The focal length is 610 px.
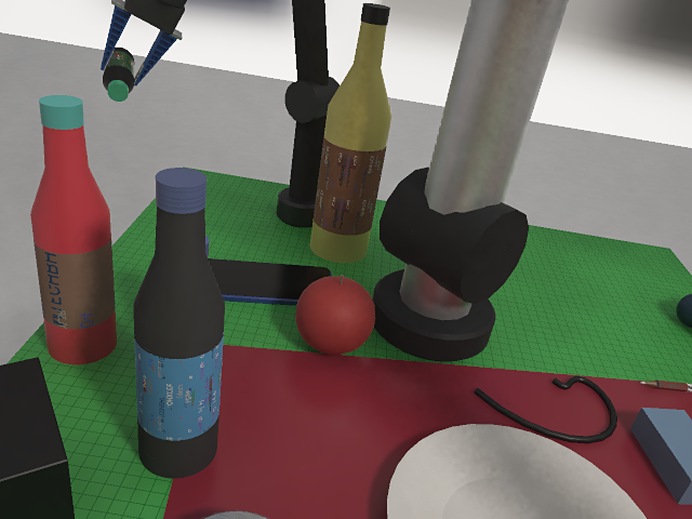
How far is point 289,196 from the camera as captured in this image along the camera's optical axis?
83.7 cm

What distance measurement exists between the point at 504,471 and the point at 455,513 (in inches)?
2.52

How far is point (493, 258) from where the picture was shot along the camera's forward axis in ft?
1.923

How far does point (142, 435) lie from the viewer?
445 mm

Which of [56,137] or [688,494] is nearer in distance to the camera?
[56,137]

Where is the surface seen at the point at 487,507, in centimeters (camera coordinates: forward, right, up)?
(46.8, 10.9, -19.1)

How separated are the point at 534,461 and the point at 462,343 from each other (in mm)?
141

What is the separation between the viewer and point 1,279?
2008 mm

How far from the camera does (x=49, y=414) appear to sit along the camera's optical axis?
373mm

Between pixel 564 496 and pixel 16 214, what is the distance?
242.9 centimetres

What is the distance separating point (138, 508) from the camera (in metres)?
0.430

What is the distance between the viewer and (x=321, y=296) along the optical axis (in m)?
0.573

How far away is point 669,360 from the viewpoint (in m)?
0.687

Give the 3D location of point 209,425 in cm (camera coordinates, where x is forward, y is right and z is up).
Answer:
(44.7, -10.1, -12.2)

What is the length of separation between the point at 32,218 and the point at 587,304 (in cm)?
63.1

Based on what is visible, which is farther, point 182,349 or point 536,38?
point 536,38

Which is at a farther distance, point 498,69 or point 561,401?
point 561,401
